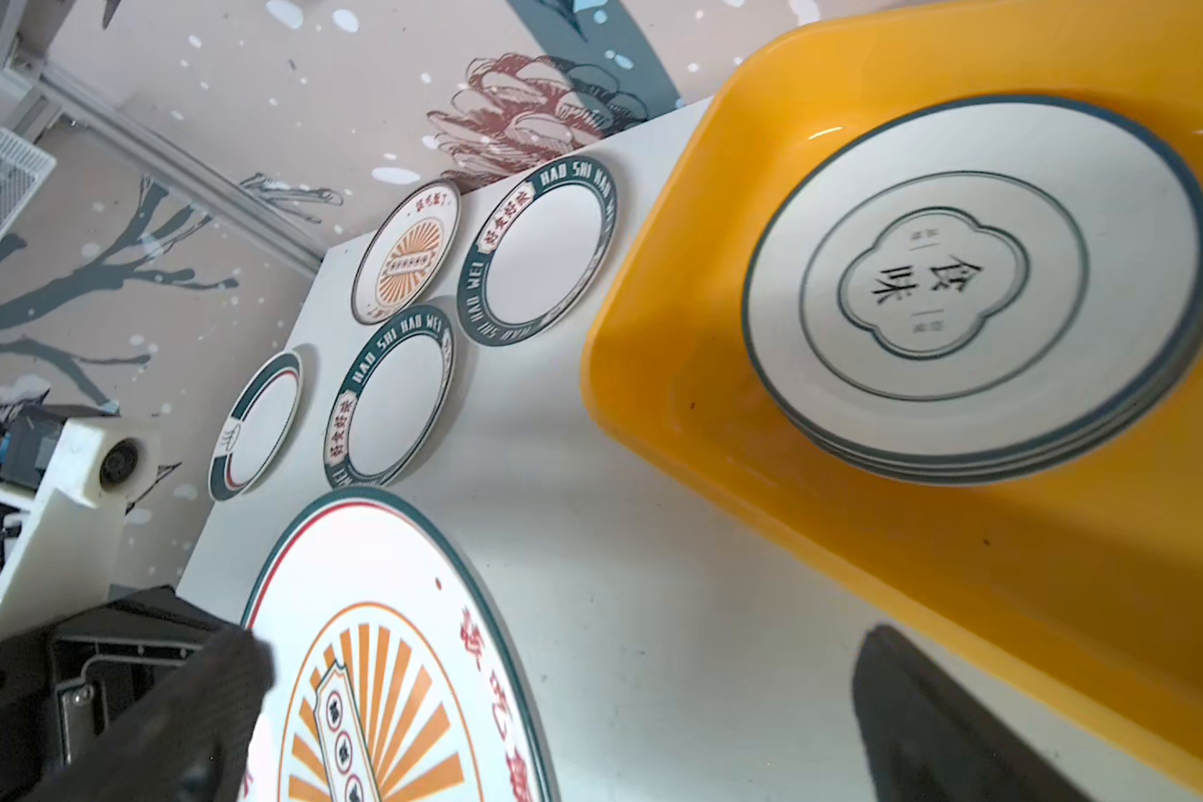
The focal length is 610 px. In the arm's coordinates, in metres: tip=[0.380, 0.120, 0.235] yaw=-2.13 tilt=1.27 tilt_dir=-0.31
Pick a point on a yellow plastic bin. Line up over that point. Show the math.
Yellow plastic bin: pixel (1184, 583)
Spot straight below the gripper: (915, 775)
Gap right in the image ≈ 0.102 m
Gap up in the image ≈ 0.042 m
Image right, in the arm's axes = (cos(yaw), sin(yaw)) = (cos(-2.13), sin(-2.13)) = (-0.531, -0.848)
Image up, in the arm's axes = (-sin(yaw), cos(yaw)) = (0.848, -0.531)
Move = gap right × image right + gap up × image up = 0.102 × (-0.531, -0.848) + 0.042 × (0.848, -0.531) = (-0.019, -0.109) m
Goal = tip + move = (0.380, 0.120) + (-0.019, -0.109) = (0.361, 0.011) m
Distance to move = √((-0.019)² + (-0.109)²) = 0.111 m
Lined up already (within 0.02 m)? 0.111 ≥ 0.02, so no
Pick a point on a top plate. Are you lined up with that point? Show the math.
Top plate: pixel (982, 277)
Spot straight below the gripper: (915, 775)
Gap right in the image ≈ 0.095 m
Gap up in the image ≈ 0.159 m
Image right, in the arm's axes = (cos(yaw), sin(yaw)) = (cos(-2.13), sin(-2.13)) = (-0.531, -0.848)
Image up, in the arm's axes = (-sin(yaw), cos(yaw)) = (0.848, -0.531)
Move = gap right × image right + gap up × image up = 0.095 × (-0.531, -0.848) + 0.159 × (0.848, -0.531) = (0.084, -0.165) m
Goal = tip + move = (0.380, 0.120) + (0.084, -0.165) = (0.464, -0.045) m
Distance to move = √(0.084² + (-0.165)²) = 0.185 m
Lined up (within 0.02 m)? 0.185 ≥ 0.02, so no
